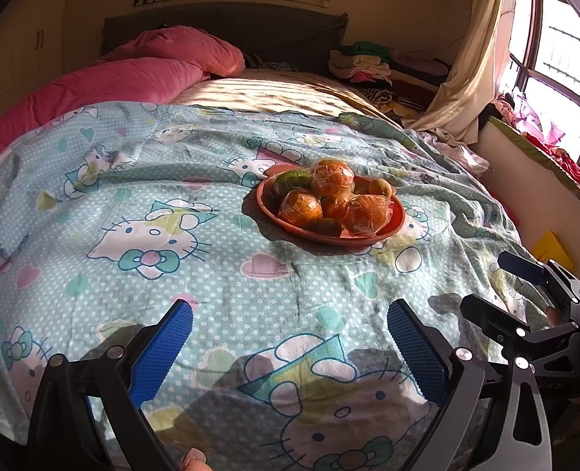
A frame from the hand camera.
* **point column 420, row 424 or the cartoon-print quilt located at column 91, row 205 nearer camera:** point column 420, row 424
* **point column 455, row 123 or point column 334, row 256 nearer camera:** point column 334, row 256
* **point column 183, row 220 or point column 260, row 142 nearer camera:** point column 183, row 220
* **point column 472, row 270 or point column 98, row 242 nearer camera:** point column 98, row 242
